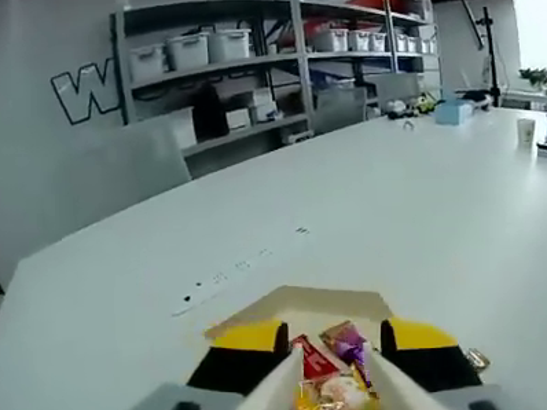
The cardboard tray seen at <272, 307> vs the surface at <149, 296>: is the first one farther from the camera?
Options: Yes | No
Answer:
No
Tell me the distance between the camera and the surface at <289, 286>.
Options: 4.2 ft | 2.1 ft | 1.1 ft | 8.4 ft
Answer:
1.1 ft
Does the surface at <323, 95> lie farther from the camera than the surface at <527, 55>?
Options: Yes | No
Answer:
No
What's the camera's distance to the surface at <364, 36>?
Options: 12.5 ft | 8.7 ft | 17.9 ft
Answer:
8.7 ft
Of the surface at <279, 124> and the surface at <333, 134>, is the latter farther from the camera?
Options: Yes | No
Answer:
No
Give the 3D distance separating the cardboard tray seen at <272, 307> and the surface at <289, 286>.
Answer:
0.1 ft
